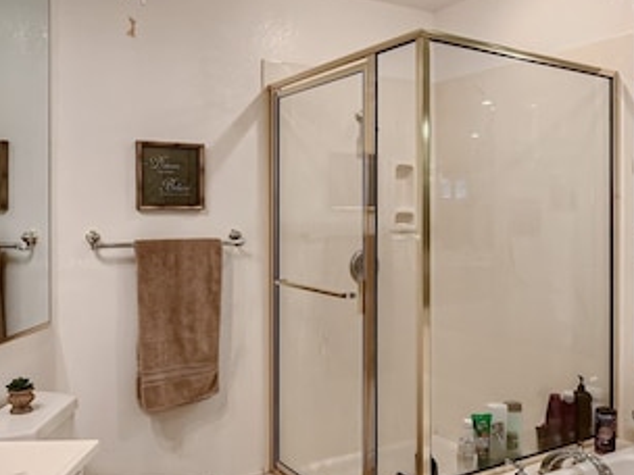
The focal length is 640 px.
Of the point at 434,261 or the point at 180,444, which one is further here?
the point at 180,444

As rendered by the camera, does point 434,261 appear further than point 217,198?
No

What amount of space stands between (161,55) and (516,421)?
2.07 m

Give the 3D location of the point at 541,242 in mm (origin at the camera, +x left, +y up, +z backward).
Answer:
(-893, -21, -2481)

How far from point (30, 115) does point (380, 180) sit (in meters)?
1.28

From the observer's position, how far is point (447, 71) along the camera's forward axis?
7.11 feet

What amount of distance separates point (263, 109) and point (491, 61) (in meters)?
1.10

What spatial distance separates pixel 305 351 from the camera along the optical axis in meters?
2.80

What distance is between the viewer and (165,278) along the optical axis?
2.68 m

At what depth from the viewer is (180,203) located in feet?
9.08

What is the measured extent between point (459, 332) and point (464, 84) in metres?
0.89

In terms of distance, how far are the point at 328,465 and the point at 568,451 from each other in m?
0.98

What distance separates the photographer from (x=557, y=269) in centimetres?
251

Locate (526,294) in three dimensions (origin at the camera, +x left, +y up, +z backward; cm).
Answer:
(-84, -23, -249)

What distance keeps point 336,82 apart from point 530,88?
0.76m

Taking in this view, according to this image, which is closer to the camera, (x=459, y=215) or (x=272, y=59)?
(x=459, y=215)

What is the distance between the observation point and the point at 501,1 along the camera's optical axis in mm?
2920

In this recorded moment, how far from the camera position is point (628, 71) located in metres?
2.41

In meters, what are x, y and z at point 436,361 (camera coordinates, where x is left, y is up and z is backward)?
(-0.42, -0.43, -2.18)

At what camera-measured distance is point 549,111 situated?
96.5 inches

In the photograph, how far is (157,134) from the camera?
2739 millimetres
